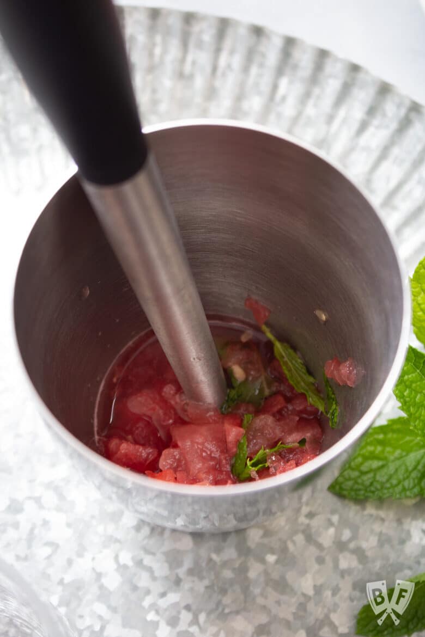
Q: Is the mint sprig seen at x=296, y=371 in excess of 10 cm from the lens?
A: yes
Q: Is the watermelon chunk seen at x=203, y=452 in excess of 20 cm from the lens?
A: yes
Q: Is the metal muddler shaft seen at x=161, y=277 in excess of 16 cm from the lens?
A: yes
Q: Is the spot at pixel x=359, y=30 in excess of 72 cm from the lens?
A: no
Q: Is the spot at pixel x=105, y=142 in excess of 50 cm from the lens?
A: no
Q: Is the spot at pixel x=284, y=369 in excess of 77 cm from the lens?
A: no
